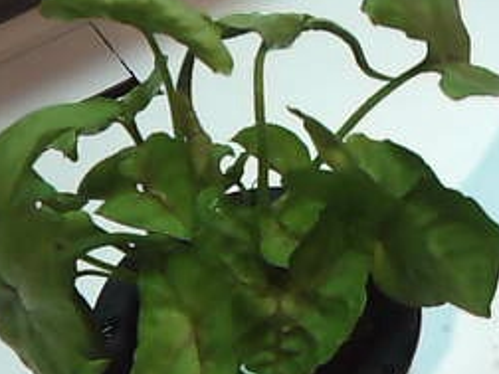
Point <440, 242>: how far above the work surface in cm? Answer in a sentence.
It's 20.0 centimetres up.

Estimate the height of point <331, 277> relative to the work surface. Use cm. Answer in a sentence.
Its height is 20.0 centimetres.

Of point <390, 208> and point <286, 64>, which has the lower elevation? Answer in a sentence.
It's point <286, 64>.

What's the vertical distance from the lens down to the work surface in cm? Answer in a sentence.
It's 41.8 centimetres up.

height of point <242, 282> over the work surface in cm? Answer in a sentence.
Its height is 20.4 centimetres.

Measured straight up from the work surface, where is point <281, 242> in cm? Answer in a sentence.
It's 20.7 centimetres up.

